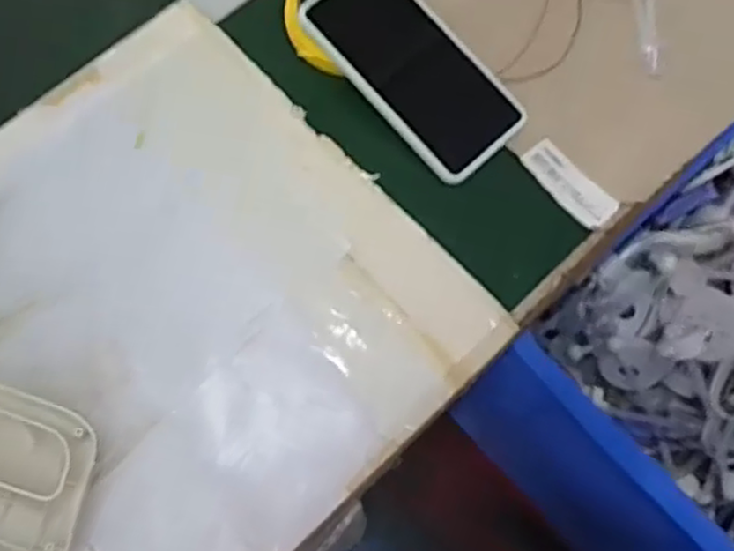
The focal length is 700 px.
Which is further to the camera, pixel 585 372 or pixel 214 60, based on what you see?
pixel 585 372

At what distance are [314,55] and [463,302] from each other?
0.20 meters

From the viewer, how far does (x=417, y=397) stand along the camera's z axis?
1.557 feet

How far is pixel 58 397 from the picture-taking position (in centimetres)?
43.9

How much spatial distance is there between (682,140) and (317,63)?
263 millimetres

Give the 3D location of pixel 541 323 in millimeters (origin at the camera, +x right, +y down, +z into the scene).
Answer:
(159, 44, 712)

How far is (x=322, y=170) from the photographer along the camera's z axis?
0.50m

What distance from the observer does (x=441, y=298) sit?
0.48 meters

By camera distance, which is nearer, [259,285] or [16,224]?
[16,224]

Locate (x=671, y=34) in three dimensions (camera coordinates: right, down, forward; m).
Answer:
(0.222, -0.180, 0.560)

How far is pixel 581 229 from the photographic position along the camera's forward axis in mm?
512

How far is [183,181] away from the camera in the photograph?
0.49m

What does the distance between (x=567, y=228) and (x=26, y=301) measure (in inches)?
14.52

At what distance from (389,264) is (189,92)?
191mm

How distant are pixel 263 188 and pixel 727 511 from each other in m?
0.51

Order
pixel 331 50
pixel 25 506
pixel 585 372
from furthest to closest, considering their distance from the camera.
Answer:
1. pixel 585 372
2. pixel 331 50
3. pixel 25 506

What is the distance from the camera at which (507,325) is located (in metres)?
0.49

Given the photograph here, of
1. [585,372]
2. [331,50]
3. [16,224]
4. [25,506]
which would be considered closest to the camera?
[25,506]

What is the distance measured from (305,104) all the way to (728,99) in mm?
300

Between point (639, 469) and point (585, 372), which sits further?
point (585, 372)

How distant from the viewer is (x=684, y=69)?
0.55 m

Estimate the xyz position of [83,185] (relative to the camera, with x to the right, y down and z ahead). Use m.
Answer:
(-0.198, -0.063, 0.465)

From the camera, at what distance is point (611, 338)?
0.65 metres
